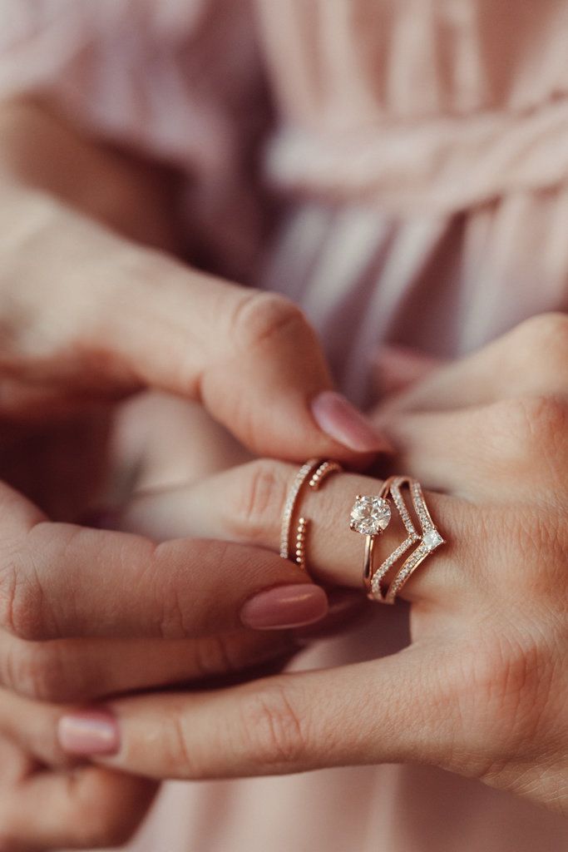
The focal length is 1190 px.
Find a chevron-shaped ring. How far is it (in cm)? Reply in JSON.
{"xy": [411, 539], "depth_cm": 18.2}
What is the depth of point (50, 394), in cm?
22.4
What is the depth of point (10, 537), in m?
0.18
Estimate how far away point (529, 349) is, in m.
0.20
